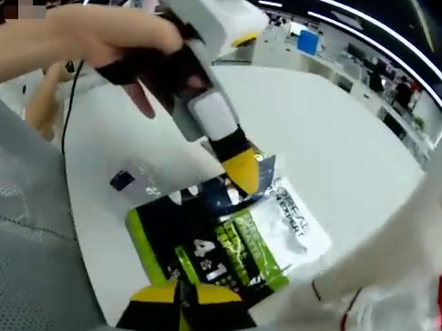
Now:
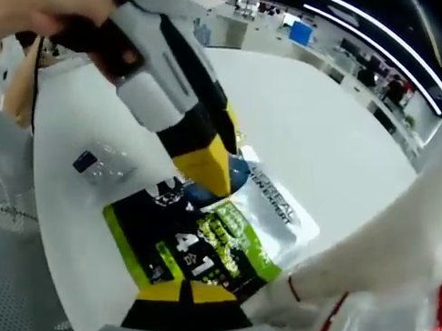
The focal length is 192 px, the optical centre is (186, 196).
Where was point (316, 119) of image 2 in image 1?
[330, 133]
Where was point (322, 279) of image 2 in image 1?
[340, 278]
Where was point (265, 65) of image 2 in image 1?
[279, 81]
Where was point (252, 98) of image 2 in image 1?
[271, 117]
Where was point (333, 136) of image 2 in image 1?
[346, 149]
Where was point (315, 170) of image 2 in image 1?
[331, 184]
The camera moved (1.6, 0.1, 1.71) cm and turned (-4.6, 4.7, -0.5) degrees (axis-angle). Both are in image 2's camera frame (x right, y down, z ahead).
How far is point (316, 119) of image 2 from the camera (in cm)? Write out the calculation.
In image 1: (330, 133)
Lens distortion: too large to triangulate
Depth by eye: about 28.2 cm
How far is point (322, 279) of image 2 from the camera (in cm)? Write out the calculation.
In image 1: (340, 278)
Lens distortion: too large to triangulate
Depth by eye: about 7.1 cm
